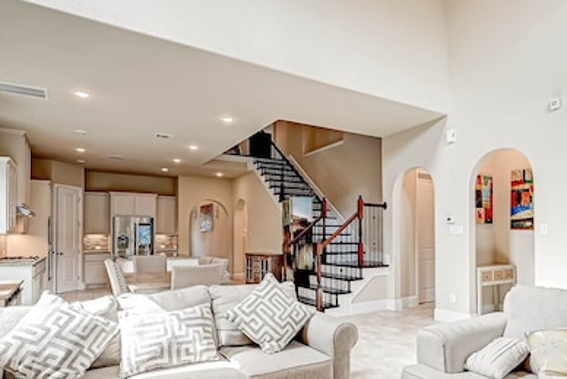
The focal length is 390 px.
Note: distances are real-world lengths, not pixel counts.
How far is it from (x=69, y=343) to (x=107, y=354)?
0.32 metres

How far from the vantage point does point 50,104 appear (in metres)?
5.29

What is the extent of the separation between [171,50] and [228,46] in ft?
1.66

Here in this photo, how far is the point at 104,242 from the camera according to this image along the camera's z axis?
9.68 metres

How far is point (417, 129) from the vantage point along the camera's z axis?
6.00 m

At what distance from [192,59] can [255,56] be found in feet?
1.92

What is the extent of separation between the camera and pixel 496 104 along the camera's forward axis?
4.88 m

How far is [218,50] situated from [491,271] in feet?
15.0

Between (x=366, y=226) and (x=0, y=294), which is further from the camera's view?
(x=366, y=226)

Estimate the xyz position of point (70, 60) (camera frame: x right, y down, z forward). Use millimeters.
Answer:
(-1941, -1159, 4056)

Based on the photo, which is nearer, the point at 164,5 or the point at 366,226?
the point at 164,5

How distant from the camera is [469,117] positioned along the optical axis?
5176 millimetres

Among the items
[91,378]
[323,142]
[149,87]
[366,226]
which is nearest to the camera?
[91,378]

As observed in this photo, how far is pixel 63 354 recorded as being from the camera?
206 cm

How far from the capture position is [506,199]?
6.01 m

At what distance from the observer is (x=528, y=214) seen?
18.4 ft

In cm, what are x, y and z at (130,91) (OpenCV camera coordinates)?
(-167, -106, 477)

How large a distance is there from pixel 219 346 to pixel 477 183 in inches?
193

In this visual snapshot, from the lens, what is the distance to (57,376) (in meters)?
1.99

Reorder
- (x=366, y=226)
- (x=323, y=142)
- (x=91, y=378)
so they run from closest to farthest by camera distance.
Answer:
(x=91, y=378) → (x=366, y=226) → (x=323, y=142)

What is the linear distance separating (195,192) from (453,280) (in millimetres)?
7313

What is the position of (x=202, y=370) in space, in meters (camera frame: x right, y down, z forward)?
(-0.44, 1.01, 2.13)

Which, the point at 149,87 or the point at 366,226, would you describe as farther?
the point at 366,226
